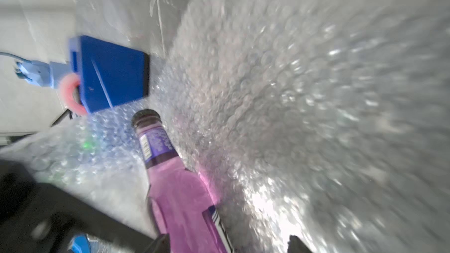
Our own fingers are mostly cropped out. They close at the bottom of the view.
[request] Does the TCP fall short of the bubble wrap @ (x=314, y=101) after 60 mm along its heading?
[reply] Nope.
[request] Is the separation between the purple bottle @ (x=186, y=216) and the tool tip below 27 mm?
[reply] Nope.
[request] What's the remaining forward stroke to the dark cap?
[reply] About 92 mm.
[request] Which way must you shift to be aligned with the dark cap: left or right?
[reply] Left.
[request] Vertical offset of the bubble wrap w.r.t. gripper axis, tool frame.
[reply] Up 66 mm.
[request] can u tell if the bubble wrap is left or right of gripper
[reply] Right.
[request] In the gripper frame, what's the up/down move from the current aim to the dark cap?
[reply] Up 43 mm.
